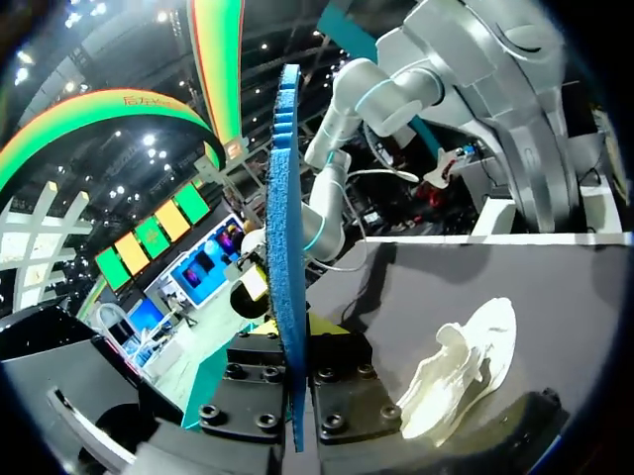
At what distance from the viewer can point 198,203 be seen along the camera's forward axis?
5.730 metres

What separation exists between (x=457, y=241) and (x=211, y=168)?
680.0 cm

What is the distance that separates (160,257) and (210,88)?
197.09 inches

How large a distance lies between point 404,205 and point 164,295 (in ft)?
22.216

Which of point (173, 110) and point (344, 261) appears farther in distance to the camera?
point (173, 110)

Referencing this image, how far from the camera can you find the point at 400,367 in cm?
32.7

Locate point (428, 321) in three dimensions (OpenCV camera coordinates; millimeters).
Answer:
(257, 183, 379)

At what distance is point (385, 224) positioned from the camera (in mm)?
2872

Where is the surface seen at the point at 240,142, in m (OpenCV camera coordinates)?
(-2.192, -2.975, 5.836)

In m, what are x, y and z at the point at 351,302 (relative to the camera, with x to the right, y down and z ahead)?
(0.136, 0.218, 0.670)

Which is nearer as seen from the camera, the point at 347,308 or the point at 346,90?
the point at 346,90

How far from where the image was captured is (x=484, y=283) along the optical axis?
32.7 centimetres

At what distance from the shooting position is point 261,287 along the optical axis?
207 millimetres

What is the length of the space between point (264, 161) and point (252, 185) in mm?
323

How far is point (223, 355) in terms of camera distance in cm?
63.9

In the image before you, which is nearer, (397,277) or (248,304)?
(248,304)

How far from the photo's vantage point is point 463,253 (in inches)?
17.92

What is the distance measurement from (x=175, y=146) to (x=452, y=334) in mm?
6273

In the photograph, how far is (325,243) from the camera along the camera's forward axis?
1.547 feet

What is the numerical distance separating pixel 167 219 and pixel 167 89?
3.807 metres

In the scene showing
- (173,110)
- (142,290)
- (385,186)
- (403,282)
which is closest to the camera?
(403,282)

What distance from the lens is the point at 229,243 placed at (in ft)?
19.368

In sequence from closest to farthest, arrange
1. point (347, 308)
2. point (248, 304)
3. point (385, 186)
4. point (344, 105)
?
1. point (248, 304)
2. point (344, 105)
3. point (347, 308)
4. point (385, 186)
